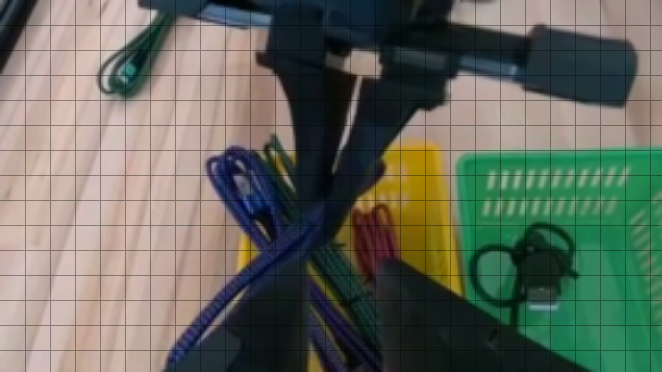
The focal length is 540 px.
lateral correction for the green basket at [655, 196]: right
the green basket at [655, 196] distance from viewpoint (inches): 11.2
